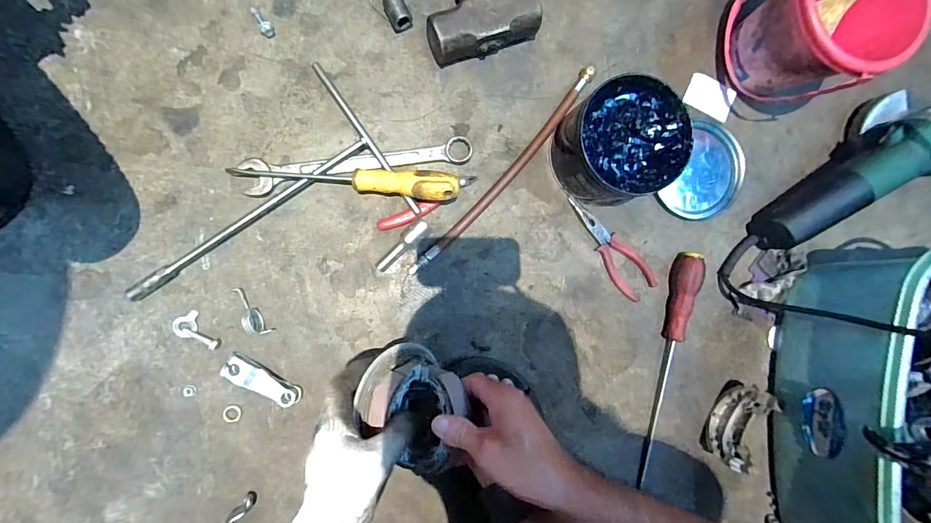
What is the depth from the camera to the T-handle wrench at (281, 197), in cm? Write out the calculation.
Edges: (125, 292), (416, 200)
Actual size across the view ~ 33.3 cm
Size in the image = sqrt((416 - 125)**2 + (292 - 200)**2) = 305 px
Focal length ~ 400 px
Distance from the camera = focal length * actual size / size in the image = 400 * 33.3 / 305 = 43.7 cm
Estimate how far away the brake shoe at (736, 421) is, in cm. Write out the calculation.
Edges: (767, 391), (727, 466)
Actual size across the view ~ 10.8 cm
Size in the image = sqrt((767 - 727)**2 + (466 - 391)**2) = 85 px
Distance from the camera = focal length * actual size / size in the image = 400 * 10.8 / 85 = 50.8 cm
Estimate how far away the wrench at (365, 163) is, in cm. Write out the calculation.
Edges: (235, 169), (471, 144)
Actual size across the view ~ 26.8 cm
Size in the image = sqrt((471 - 235)**2 + (169 - 144)**2) = 237 px
Distance from the camera = focal length * actual size / size in the image = 400 * 26.8 / 237 = 45.2 cm
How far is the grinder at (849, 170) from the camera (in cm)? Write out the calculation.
Edges: (745, 230), (930, 133)
Actual size across the view ~ 25.9 cm
Size in the image = sqrt((930 - 745)**2 + (230 - 133)**2) = 209 px
Distance from the camera = focal length * actual size / size in the image = 400 * 25.9 / 209 = 49.6 cm
